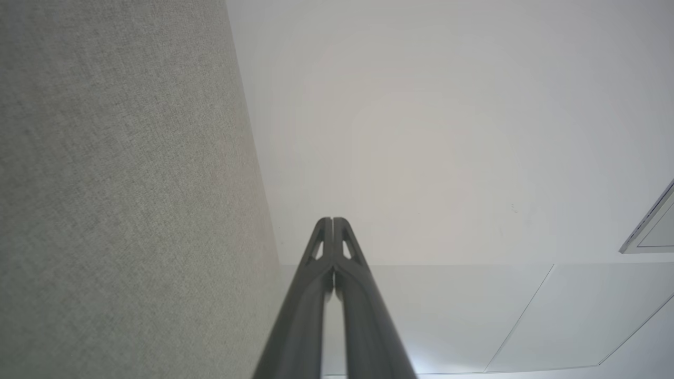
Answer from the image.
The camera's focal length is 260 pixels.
Tell me the distance from the viewpoint to pixel (349,165). Answer: 25.7 inches
What distance separates pixel (349,165) from pixel (229,247)? Answer: 16.5 inches
Depth of pixel (124,280) from the viewer? Answer: 5.9 inches
What's the z-distance of pixel (492,204) from the camera? Answer: 27.3 inches
Depth reading at pixel (409,141)? Answer: 24.2 inches
depth from camera for pixel (126,135) Answer: 6.0 inches
